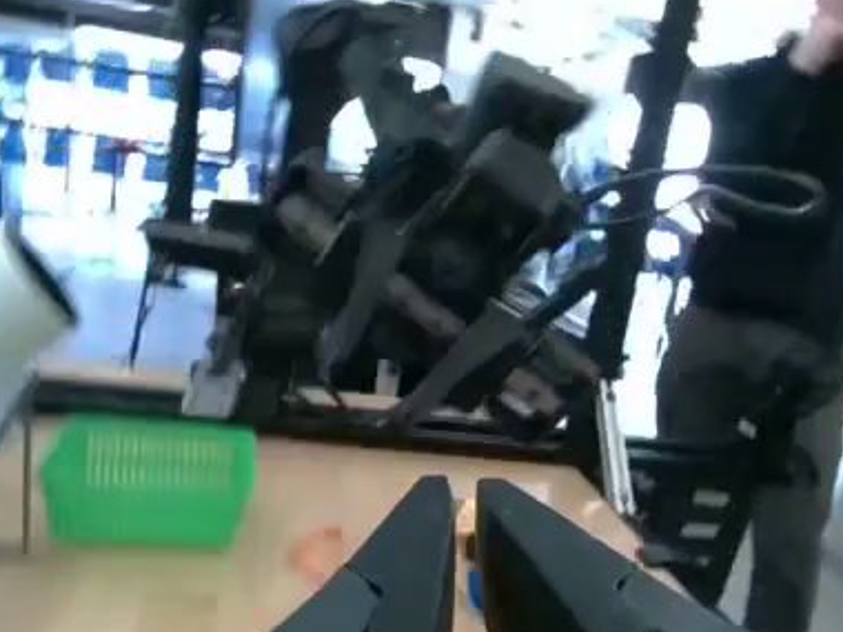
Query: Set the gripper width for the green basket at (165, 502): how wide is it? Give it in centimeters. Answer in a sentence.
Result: Measured across, the green basket at (165, 502) comes to 14.6 cm.
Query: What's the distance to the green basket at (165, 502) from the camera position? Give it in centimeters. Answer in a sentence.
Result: The estimated depth of the green basket at (165, 502) from the camera is 51.3 cm.
